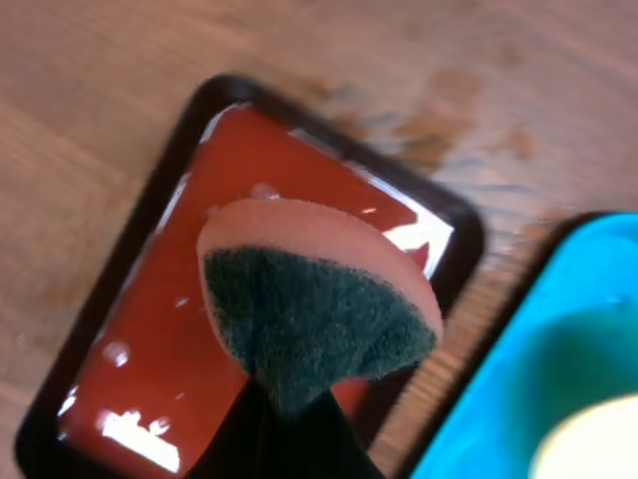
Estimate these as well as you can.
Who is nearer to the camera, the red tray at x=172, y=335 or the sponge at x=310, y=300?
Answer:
the sponge
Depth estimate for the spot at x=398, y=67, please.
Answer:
28.2 centimetres
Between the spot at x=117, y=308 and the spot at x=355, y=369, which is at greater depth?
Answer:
the spot at x=117, y=308
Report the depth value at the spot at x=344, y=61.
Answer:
28.0 centimetres
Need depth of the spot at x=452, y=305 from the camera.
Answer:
26.3 centimetres
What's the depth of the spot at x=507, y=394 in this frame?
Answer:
29.4 centimetres
